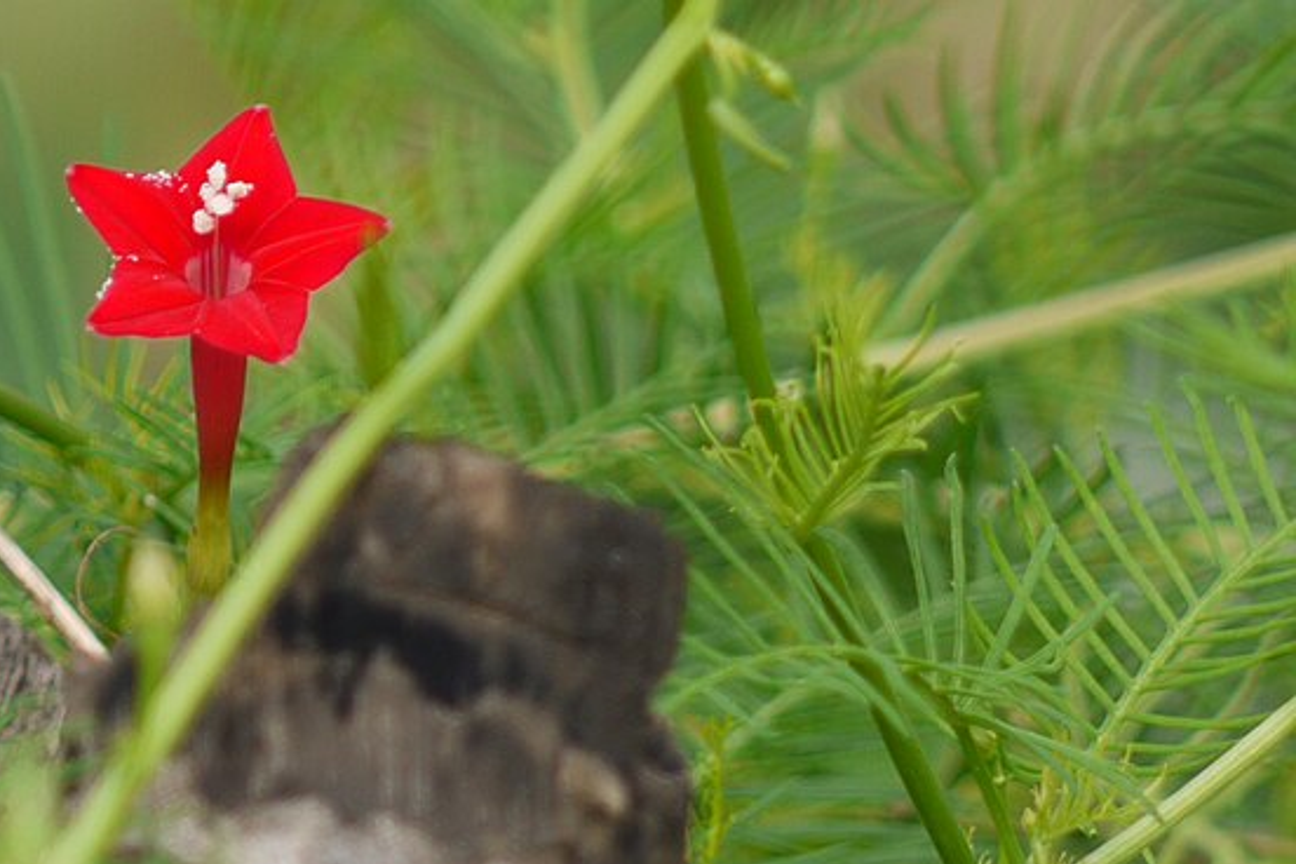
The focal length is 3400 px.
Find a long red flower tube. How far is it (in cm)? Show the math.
Position in the image: (219, 282)
Edge pixels: (205, 592), (228, 123)
Size in pixels = √((228 − 205)² + (592 − 123)²) = 470 px
Real size ≈ 3.0 cm
Distance = focal length × real size / size in pixels = 3400 × 3.0 / 470 = 21.7 cm
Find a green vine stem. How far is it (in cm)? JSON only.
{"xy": [886, 714], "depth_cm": 19.7}
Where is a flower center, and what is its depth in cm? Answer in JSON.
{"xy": [214, 250], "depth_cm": 21.9}
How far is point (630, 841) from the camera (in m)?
0.162
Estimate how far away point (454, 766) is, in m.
0.159
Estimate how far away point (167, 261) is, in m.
0.221
